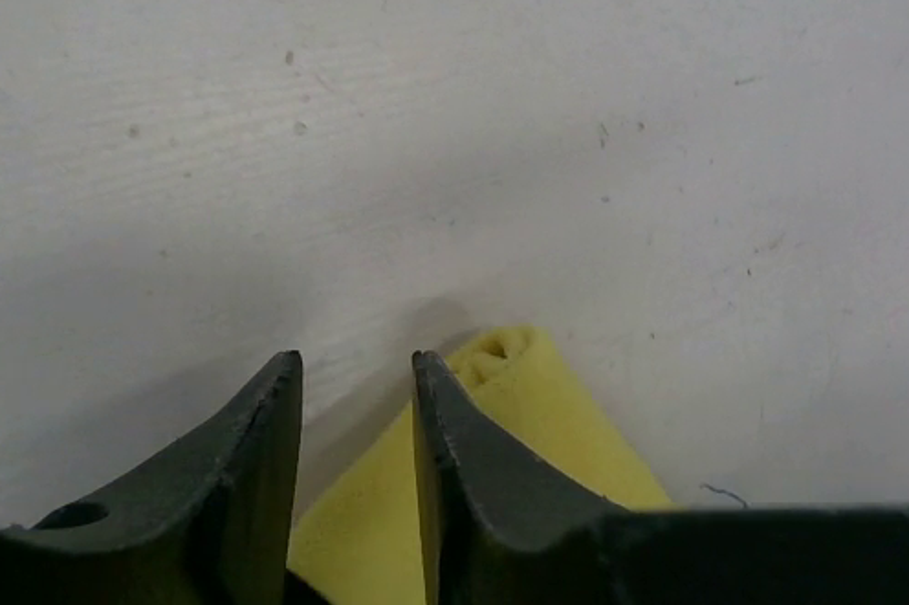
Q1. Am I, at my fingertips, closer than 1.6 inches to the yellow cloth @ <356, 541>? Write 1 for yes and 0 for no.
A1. 0

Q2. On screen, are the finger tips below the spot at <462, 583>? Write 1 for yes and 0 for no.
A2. 0

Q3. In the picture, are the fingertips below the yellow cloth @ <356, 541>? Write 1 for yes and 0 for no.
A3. 0

